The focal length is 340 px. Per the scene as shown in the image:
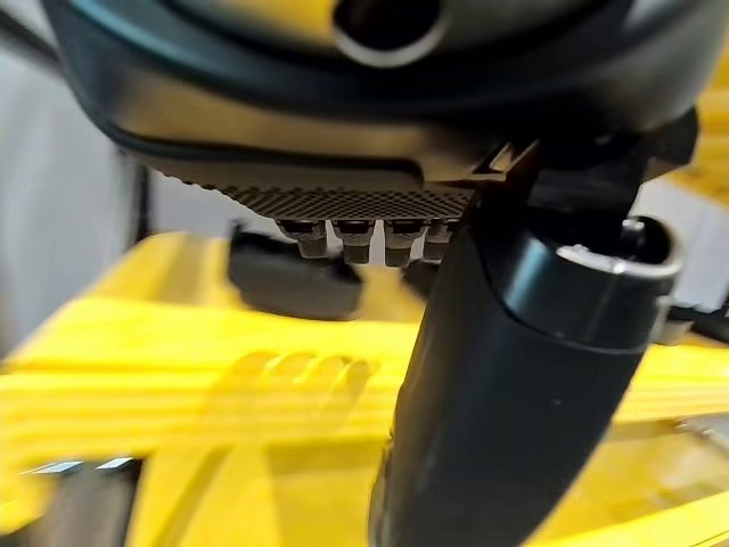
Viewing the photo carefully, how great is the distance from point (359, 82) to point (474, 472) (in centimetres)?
7.9

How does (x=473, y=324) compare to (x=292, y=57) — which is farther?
(x=473, y=324)

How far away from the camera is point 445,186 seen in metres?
0.07

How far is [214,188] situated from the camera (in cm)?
7.4

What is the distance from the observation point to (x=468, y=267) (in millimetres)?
71

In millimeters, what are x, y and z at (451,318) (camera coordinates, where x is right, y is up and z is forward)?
(15, -7, 75)

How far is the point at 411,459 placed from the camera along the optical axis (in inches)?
3.45

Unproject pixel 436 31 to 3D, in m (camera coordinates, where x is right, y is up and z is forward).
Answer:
(0.006, 0.029, 0.039)

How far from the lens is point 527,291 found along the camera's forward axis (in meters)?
0.06

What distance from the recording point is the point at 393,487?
0.10 meters

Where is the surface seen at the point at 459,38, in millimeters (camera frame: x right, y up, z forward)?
(9, 29, 40)

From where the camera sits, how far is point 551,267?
5.8cm

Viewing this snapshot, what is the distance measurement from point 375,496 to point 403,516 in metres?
0.02

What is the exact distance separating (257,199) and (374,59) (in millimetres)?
57

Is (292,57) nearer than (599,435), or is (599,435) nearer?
(292,57)

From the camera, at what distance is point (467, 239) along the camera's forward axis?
72mm

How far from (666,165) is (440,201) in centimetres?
4.2

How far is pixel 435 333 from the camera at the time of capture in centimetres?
8.1

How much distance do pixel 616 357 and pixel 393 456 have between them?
0.06 metres

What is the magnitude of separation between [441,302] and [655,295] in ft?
0.13
